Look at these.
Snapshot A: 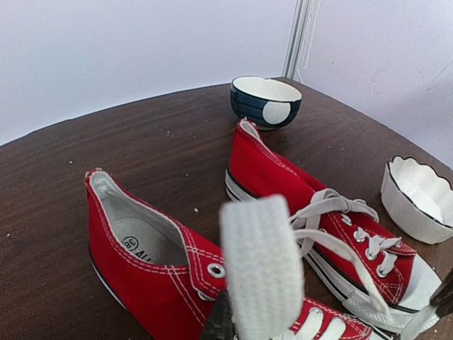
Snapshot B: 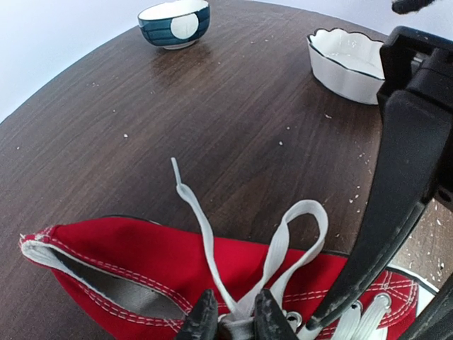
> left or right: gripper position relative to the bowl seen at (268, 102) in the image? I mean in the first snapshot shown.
left
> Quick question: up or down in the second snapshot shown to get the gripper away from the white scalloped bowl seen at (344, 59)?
down
